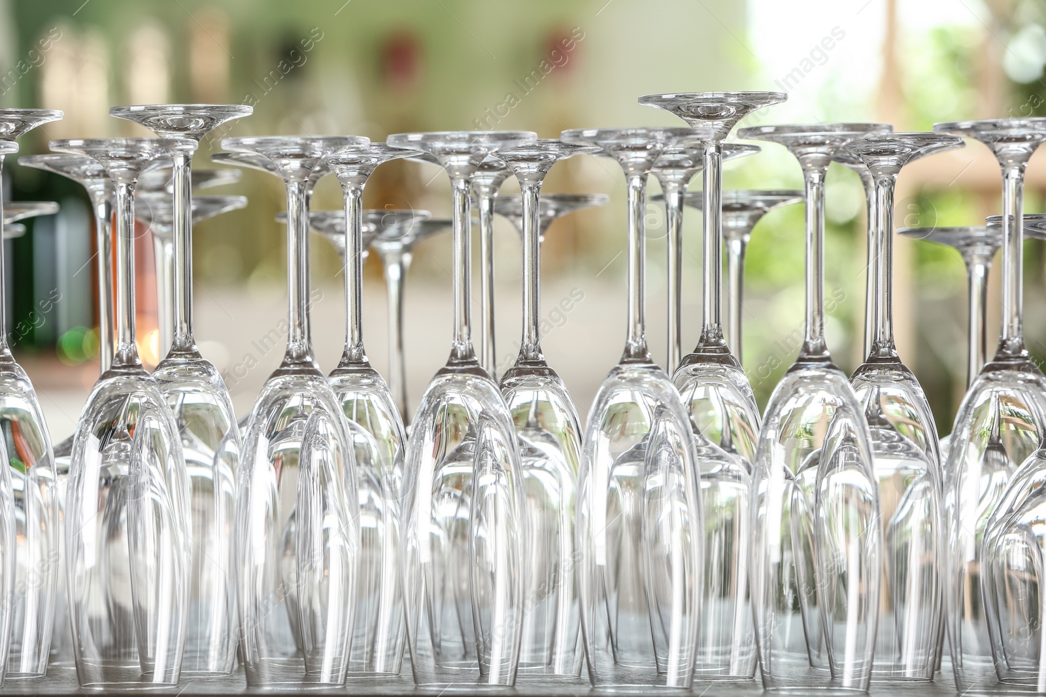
Question: Tell me the distance from the viewpoint to pixel <506, 446>. Use centimetres. No need to be exact.
Answer: 70 centimetres

Question: Give me the depth of the wine glass @ <197, 397>. Use centimetres. No need to be exact.
Answer: 75 centimetres

Question: In this picture, how far from the camera is the glass stem @ <712, 249>? Use centimetres. No need to be exact.
Answer: 73 centimetres

Question: Now find how far the upside down wine glass @ <719, 402> is from the glass stem @ <712, 249>. Use centimetres. No need to be exact.
Answer: 6 centimetres

